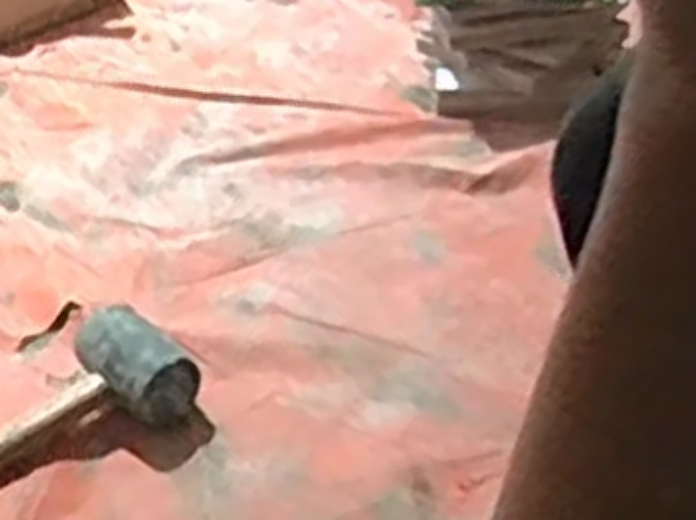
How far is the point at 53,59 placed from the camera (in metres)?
1.558

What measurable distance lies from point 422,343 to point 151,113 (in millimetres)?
486

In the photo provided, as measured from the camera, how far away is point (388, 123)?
141.4 centimetres

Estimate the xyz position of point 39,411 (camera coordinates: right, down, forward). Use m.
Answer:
(-0.235, 0.117, 1.029)

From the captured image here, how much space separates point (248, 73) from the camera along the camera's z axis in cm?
152.9

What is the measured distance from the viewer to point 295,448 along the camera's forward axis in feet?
3.342

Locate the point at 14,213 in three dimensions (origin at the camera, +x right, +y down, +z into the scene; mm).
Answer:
(-324, -45, 1298)

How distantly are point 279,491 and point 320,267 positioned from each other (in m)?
0.270

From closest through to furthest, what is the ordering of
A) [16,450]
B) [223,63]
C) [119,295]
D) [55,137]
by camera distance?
[16,450]
[119,295]
[55,137]
[223,63]

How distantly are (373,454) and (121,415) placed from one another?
0.191m

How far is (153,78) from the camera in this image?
1526mm

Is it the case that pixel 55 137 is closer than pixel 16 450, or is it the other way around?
pixel 16 450

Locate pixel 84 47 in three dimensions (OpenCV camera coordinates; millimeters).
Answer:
(-311, -252, 1580)

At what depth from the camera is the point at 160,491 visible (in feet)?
3.212

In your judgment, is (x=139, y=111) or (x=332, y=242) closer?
(x=332, y=242)

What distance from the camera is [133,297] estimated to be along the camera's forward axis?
1.183 meters

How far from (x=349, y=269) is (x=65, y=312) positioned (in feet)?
0.823

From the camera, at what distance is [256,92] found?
1.491m

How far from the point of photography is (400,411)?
104.2 cm

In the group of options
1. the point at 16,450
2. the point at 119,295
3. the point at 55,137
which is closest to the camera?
the point at 16,450

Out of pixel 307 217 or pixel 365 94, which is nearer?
pixel 307 217

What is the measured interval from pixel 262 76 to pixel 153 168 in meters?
0.226

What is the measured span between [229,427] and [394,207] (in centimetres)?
33.5
